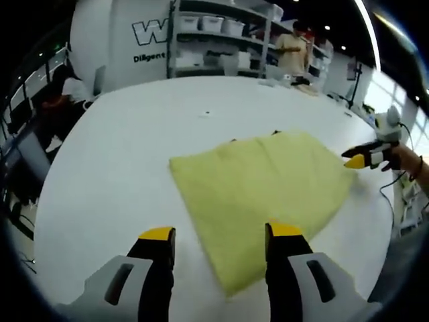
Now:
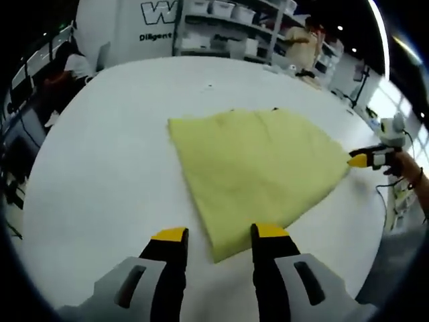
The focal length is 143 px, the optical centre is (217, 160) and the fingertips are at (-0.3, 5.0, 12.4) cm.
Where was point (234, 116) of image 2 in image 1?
[236, 146]
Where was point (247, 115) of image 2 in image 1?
[248, 143]
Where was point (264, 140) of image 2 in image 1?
[266, 172]
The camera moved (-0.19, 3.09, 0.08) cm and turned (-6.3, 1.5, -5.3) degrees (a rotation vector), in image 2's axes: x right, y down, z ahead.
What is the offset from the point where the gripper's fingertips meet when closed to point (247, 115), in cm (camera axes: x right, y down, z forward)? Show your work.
In image 1: (248, 143)
Lens distortion: too large to triangulate
Depth by eye ≈ 25.3 cm
Right of the camera ≈ 5.5 cm
Down from the camera ≈ -8.5 cm
From the fingertips = (right, down, depth) - fingertips = (5.5, -8.5, 25.3) - (-0.3, 5.0, 12.4) = (5.8, -13.5, 12.9) cm
Between the fingers? no
